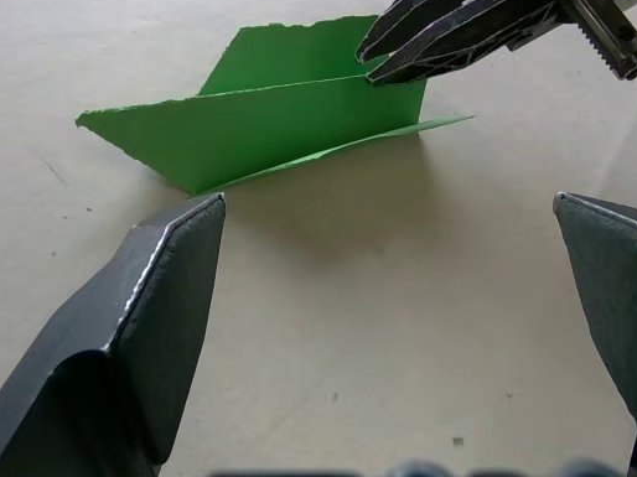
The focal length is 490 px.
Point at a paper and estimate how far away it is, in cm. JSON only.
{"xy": [286, 99], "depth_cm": 17.3}
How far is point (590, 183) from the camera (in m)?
0.243
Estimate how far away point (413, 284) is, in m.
0.180
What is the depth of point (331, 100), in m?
0.186
